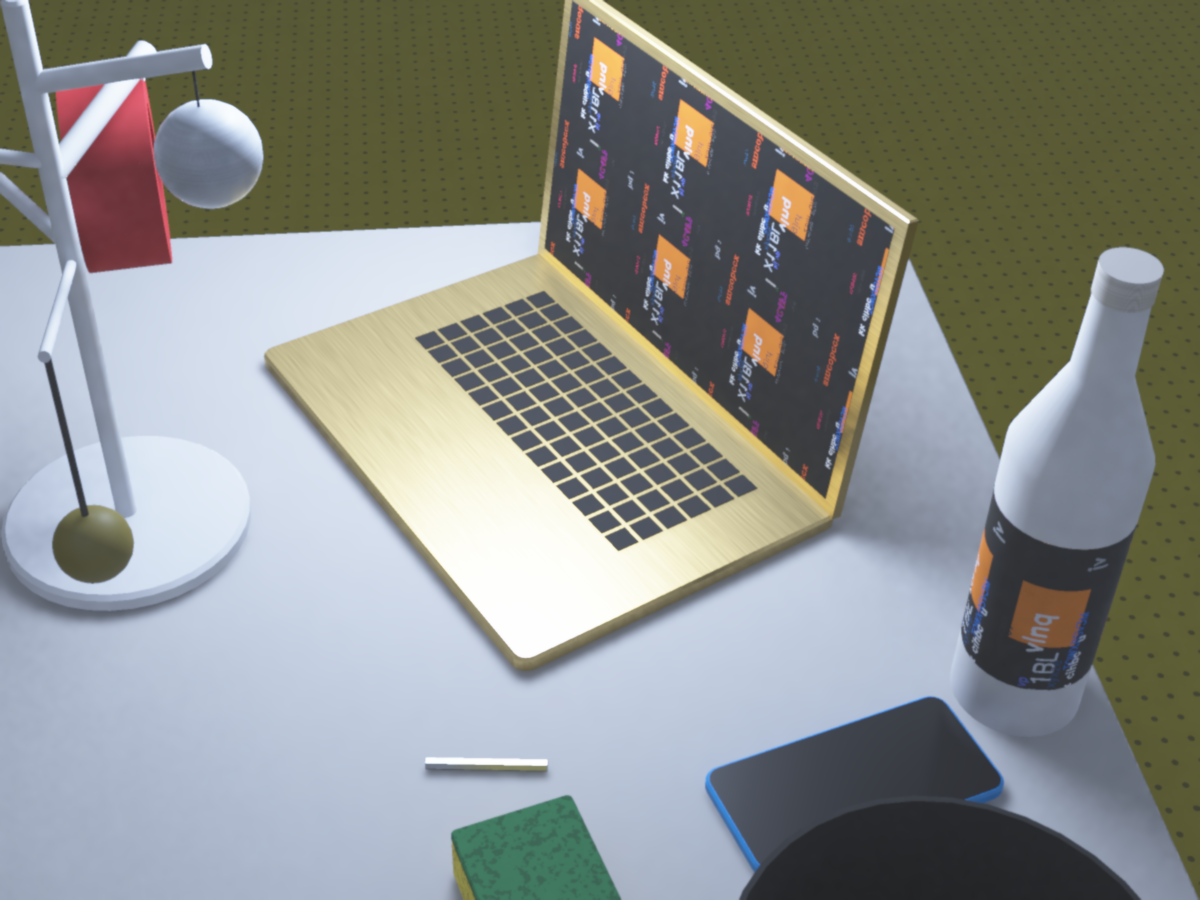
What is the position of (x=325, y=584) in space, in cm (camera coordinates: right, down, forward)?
(-17.1, 8.4, 104.4)

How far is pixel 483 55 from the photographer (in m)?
3.554

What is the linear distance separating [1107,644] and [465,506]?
1470 millimetres

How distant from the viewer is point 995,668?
0.940 meters

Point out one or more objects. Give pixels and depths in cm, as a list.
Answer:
- phone (850,773): 93.1 cm

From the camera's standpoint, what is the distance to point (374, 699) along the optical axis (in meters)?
0.974

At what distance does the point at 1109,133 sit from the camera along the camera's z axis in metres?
3.364

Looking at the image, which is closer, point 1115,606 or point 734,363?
point 734,363

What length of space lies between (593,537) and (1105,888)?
408 millimetres

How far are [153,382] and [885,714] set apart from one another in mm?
570

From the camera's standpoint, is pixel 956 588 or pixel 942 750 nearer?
pixel 942 750

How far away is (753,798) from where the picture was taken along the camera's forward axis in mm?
916

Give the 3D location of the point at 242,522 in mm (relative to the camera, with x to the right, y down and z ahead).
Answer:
(-227, 46, 1066)

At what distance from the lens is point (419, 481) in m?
1.101

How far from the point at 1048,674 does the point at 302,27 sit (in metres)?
3.031

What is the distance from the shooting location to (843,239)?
1003 mm

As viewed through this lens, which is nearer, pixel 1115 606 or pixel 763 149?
pixel 763 149

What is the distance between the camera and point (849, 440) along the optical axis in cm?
104.9
